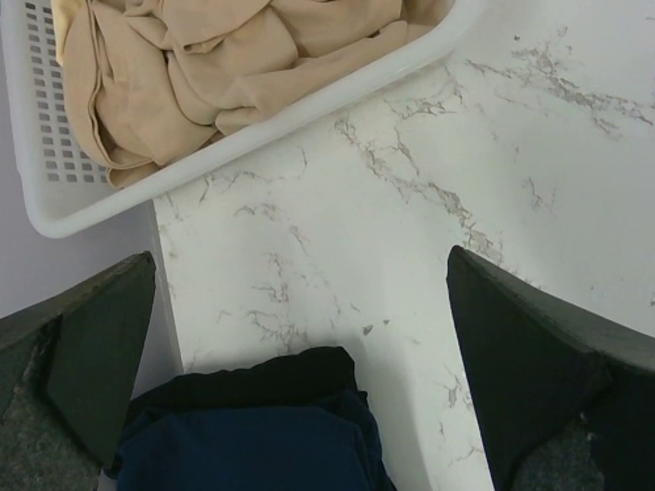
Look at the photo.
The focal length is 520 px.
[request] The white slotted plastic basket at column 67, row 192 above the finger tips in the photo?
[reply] Yes
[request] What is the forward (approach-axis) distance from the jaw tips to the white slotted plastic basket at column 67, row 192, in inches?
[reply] 6.9 in
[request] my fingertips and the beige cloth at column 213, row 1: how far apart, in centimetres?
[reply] 26.3 cm
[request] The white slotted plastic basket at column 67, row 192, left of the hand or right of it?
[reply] Left
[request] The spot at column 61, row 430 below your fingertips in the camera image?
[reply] Yes
